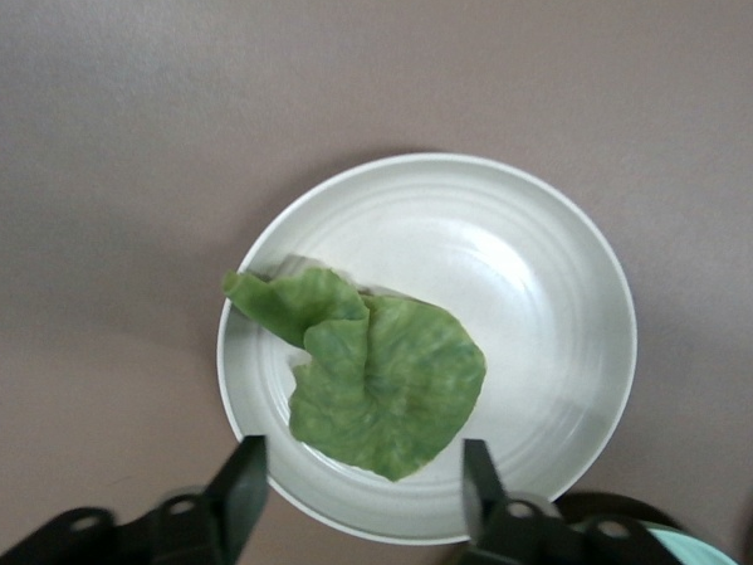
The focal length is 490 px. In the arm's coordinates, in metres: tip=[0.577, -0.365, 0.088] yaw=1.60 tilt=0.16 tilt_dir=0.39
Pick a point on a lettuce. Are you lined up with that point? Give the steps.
Lettuce: pixel (386, 391)
Going straight down, the gripper lands at: (364, 381)
Gap right in the picture: about 0.011 m
Gap up in the picture: about -0.006 m
Picture right, in the arm's axes = (cos(yaw), sin(yaw)) = (cos(1.60), sin(1.60)) = (-0.029, 1.000)
Picture up, in the arm's axes = (-sin(yaw), cos(yaw)) = (-1.000, -0.029)
Move = gap right * picture right + gap up * picture up = 0.011 * (-0.029, 1.000) + (-0.006) * (-1.000, -0.029) = (0.006, 0.011) m
Target = tip + move = (0.577, -0.365) + (0.006, 0.011) = (0.583, -0.354) m
Distance to move = sqrt(0.006^2 + 0.011^2) = 0.013 m
Lined up (within 0.02 m)? 0.013 < 0.02, so yes
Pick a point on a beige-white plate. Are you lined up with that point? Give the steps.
Beige-white plate: pixel (461, 233)
Going straight down, the gripper lands at: (364, 381)
Gap right in the picture: about 0.049 m
Gap up in the picture: about 0.070 m
Picture right, in the arm's axes = (cos(yaw), sin(yaw)) = (cos(1.60), sin(1.60)) = (-0.029, 1.000)
Picture up, in the arm's axes = (-sin(yaw), cos(yaw)) = (-1.000, -0.029)
Move = gap right * picture right + gap up * picture up = 0.049 * (-0.029, 1.000) + 0.070 * (-1.000, -0.029) = (-0.071, 0.047) m
Target = tip + move = (0.577, -0.365) + (-0.071, 0.047) = (0.506, -0.318) m
Distance to move = sqrt((-0.071)^2 + 0.047^2) = 0.085 m
Lined up (within 0.02 m)? 0.085 >= 0.02, so no
